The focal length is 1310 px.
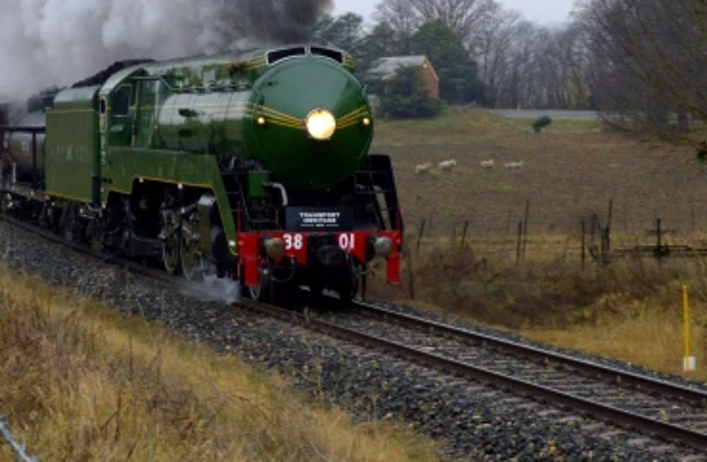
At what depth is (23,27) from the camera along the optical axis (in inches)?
1457

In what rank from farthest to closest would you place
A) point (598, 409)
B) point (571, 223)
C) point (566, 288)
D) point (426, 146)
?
point (426, 146), point (571, 223), point (566, 288), point (598, 409)

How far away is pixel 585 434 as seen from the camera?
1087cm

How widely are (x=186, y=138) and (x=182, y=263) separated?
2158 millimetres

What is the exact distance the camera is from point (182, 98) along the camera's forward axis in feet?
66.8

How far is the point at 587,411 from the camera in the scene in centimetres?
1168

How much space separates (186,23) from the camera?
1106 inches

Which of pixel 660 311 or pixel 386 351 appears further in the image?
pixel 660 311

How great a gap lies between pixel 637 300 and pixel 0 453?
48.1ft

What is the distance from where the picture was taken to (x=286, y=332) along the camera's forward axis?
1577cm

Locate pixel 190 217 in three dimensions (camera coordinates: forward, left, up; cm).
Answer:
(1991, 246, 20)

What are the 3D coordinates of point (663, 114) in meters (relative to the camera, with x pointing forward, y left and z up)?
(25.05, -5.98, 2.25)

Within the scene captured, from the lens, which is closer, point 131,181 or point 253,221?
point 253,221

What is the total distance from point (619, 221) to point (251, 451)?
32.3 metres

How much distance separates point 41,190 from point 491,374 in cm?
1945

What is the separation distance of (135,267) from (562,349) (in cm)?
896

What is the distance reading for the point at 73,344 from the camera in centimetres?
1083

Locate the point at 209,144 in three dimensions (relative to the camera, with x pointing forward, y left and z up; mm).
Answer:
(18702, 2036, 1222)

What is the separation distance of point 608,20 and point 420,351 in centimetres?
1354

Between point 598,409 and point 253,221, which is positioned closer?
point 598,409

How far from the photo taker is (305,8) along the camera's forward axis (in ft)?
86.4

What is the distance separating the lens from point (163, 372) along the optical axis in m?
11.6

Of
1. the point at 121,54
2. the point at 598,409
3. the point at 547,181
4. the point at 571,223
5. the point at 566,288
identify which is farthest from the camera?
the point at 547,181
